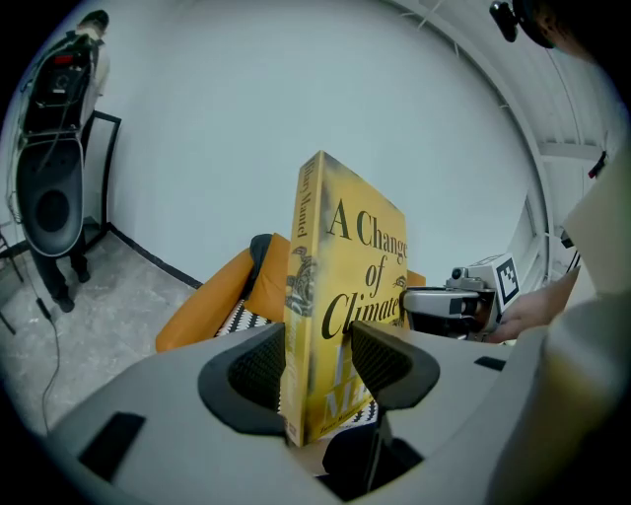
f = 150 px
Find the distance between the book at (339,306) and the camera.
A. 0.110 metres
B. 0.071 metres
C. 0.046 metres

A

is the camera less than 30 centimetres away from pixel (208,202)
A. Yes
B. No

B

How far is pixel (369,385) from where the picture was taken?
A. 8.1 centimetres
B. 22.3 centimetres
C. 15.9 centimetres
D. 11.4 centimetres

A

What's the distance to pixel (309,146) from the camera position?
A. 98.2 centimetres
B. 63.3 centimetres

B

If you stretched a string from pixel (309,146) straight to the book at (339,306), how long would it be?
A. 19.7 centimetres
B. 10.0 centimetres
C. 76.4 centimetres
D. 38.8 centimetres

C

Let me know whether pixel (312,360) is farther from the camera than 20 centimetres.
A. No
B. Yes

A

